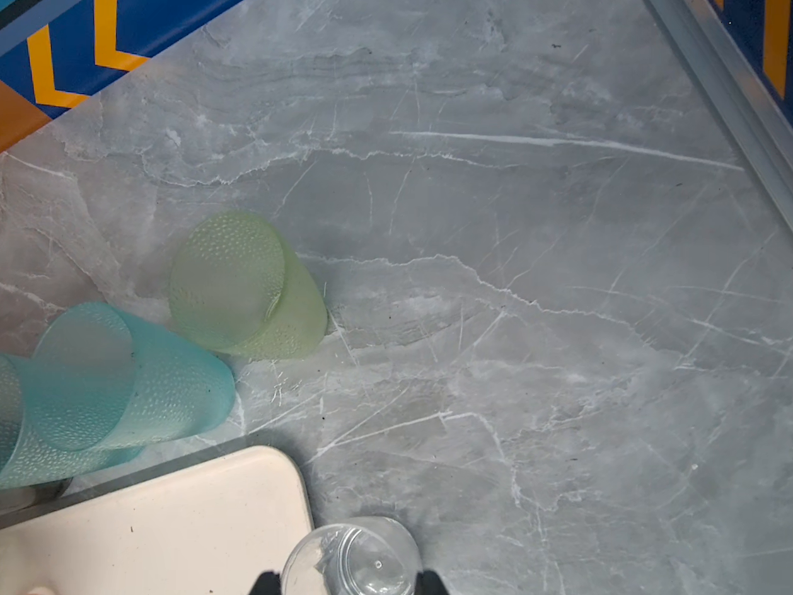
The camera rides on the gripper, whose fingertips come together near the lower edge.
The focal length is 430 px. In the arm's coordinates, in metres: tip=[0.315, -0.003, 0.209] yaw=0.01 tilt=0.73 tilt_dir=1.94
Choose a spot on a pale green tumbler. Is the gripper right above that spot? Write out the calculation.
Pale green tumbler: pixel (244, 298)
Spot straight below the gripper: (440, 494)
Gap right in the image ≈ -0.092 m
Gap up in the image ≈ 0.104 m
Image right, in the arm's axes = (cos(yaw), sin(yaw)) = (cos(0.01), sin(0.01)) = (1.000, 0.010)
Image up, in the arm's axes = (-sin(yaw), cos(yaw)) = (-0.010, 1.000)
Move = gap right × image right + gap up × image up = -0.092 × (1.000, 0.010) + 0.104 × (-0.010, 1.000) = (-0.093, 0.103) m
New position = tip + move = (0.315, -0.003) + (-0.093, 0.103) = (0.222, 0.100) m
Distance to move = √((-0.093)² + 0.103²) = 0.139 m
Lined up (within 0.02 m)? 0.139 ≥ 0.02, so no
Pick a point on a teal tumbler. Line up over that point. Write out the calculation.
Teal tumbler: pixel (127, 387)
Spot straight below the gripper: (440, 494)
Gap right in the image ≈ -0.150 m
Gap up in the image ≈ 0.058 m
Image right, in the arm's axes = (cos(yaw), sin(yaw)) = (cos(0.01), sin(0.01)) = (1.000, 0.010)
Image up, in the arm's axes = (-sin(yaw), cos(yaw)) = (-0.010, 1.000)
Move = gap right × image right + gap up × image up = -0.150 × (1.000, 0.010) + 0.058 × (-0.010, 1.000) = (-0.151, 0.057) m
New position = tip + move = (0.315, -0.003) + (-0.151, 0.057) = (0.164, 0.054) m
Distance to move = √((-0.151)² + 0.057²) = 0.161 m
Lined up before moving (within 0.02 m)? 0.161 ≥ 0.02, so no
